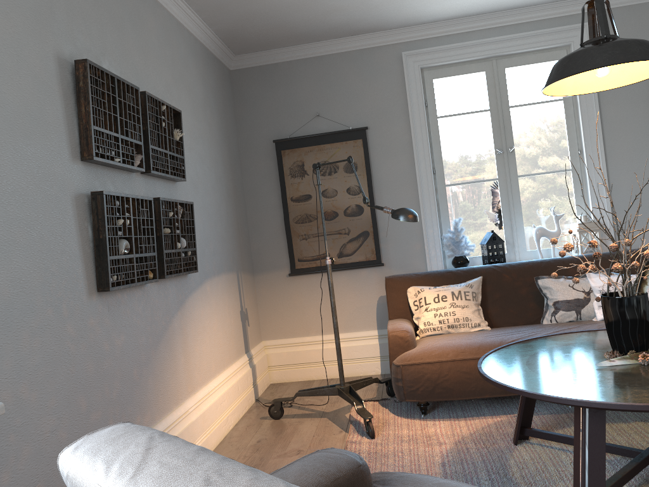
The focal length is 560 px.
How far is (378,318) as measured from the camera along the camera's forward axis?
15.1 feet

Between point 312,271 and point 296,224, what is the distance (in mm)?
408

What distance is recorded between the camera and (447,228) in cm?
456

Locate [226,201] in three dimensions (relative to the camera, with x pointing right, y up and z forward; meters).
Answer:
(-0.73, 0.29, 4.21)

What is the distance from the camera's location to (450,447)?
284cm

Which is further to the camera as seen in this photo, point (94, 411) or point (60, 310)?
point (94, 411)

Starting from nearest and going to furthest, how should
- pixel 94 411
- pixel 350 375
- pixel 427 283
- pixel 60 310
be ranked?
pixel 60 310
pixel 94 411
pixel 427 283
pixel 350 375

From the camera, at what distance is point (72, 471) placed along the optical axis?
104 cm

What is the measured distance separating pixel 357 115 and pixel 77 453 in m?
3.87

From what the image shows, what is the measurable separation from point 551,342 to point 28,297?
7.73 ft

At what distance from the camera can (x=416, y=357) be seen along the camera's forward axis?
330 centimetres

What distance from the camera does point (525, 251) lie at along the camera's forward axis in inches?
176

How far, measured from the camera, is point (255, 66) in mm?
4710

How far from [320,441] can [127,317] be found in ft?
4.44

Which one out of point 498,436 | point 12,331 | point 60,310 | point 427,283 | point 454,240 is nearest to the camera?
point 12,331

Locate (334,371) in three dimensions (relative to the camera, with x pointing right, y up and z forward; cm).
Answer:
(8, -108, 462)

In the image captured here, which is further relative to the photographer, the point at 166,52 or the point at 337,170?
the point at 337,170

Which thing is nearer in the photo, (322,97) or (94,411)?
(94,411)

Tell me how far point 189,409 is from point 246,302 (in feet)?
4.76

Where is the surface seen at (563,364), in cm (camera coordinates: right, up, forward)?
(101, -53, 239)

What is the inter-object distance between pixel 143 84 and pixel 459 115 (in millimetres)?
2570

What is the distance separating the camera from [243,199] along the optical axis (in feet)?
15.3

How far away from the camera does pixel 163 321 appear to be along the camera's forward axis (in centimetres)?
289
